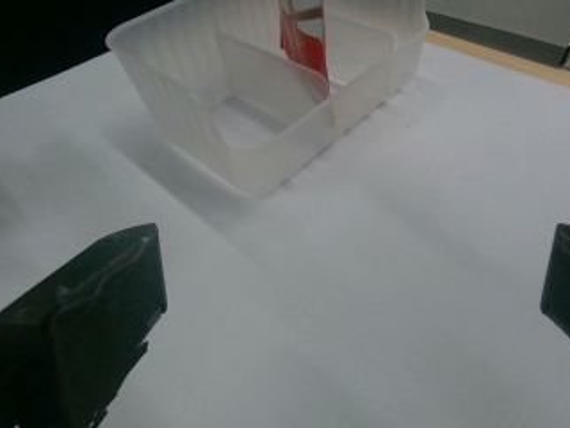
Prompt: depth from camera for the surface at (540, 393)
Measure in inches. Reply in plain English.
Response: The z-distance from the camera to the surface at (540, 393) is 6.9in.

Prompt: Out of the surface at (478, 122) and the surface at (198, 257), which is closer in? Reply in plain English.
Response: Between the surface at (478, 122) and the surface at (198, 257), the lens is nearest to the surface at (198, 257).

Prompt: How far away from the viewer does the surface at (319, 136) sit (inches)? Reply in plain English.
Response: The surface at (319, 136) sits 11.2in from the camera.

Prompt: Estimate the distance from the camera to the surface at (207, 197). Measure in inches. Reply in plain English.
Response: By my estimate, the surface at (207, 197) is 11.6in from the camera.

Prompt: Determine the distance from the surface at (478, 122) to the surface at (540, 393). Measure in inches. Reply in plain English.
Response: Straight-line distance, the surface at (478, 122) to the surface at (540, 393): 8.3in.

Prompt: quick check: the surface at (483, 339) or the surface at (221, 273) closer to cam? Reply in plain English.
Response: When the surface at (483, 339) and the surface at (221, 273) are compared by distance to the camera, the closer is the surface at (483, 339).

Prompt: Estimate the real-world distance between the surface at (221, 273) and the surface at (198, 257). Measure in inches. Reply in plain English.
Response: Between the surface at (221, 273) and the surface at (198, 257), the distance is 0.9in.

